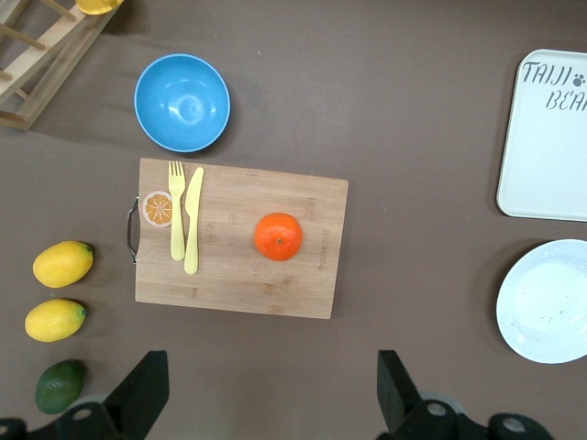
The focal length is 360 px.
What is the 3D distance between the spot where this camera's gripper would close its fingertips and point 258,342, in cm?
48.0

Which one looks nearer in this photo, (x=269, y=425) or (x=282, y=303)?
(x=282, y=303)

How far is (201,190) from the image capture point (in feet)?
1.840

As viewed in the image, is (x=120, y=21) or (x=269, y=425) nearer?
(x=120, y=21)

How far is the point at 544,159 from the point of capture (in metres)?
0.585

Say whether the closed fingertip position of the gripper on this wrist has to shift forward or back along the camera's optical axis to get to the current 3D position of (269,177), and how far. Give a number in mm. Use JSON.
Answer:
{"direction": "forward", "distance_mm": 398}

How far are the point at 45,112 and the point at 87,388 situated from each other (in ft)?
1.537

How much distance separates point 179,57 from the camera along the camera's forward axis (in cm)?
49.7

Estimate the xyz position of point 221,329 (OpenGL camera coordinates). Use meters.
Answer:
(-0.129, -0.182, -0.612)

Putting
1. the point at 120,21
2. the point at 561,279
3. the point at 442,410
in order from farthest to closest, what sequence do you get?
the point at 561,279, the point at 120,21, the point at 442,410

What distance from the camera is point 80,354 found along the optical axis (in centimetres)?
60.9

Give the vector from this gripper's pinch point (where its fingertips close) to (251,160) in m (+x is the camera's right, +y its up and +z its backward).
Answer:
(-0.061, 0.163, -0.404)

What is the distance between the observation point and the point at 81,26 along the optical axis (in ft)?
1.593

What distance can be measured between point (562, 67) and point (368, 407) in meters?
0.661

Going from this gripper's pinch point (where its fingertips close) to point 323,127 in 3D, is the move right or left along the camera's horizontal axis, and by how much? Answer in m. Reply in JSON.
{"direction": "right", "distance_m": 0.053}

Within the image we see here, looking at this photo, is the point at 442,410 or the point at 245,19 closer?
the point at 442,410

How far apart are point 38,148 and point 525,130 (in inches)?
30.70

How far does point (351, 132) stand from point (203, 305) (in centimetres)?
37.6

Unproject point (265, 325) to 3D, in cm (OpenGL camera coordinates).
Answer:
(-5.3, -17.6, -61.4)

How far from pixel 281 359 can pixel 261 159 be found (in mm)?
348

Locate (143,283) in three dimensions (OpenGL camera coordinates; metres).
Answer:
(-0.253, -0.099, -0.586)

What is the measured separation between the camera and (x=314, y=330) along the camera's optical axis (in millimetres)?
619

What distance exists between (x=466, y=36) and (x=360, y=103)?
19.3cm

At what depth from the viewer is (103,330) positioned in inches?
23.75

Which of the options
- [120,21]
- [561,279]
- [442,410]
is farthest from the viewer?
[561,279]

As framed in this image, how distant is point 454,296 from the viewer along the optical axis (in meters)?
0.621

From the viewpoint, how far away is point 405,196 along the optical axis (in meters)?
0.588
